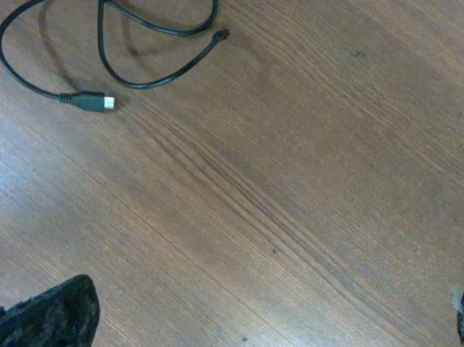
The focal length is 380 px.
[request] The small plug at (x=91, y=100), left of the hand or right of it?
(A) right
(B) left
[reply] B
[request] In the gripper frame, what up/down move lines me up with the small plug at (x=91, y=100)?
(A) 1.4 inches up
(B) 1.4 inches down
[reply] B
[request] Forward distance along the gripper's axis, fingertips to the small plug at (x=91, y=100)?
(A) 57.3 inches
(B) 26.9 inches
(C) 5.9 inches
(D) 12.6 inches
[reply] D
